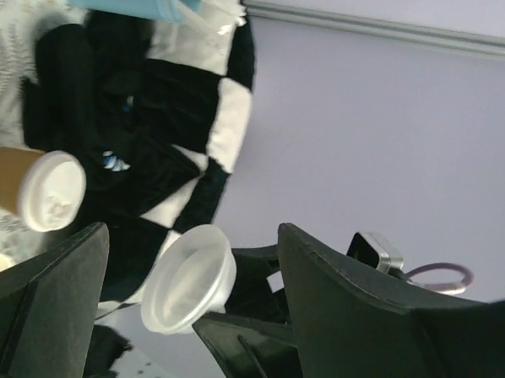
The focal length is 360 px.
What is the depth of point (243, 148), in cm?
88.7
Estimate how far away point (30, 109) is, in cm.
44.5
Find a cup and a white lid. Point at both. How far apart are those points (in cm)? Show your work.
Cup: pixel (27, 180), depth ≈ 36.1 cm
White lid: pixel (191, 278), depth ≈ 28.0 cm
Difference in the image plane ≈ 18.2 cm
Depth difference = 36.1 - 28.0 = 8.1 cm
Total distance = sqrt(difference in the image plane^2 + depth difference^2) = sqrt(18.2^2 + 8.1^2) = 19.9 cm
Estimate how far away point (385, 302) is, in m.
0.066
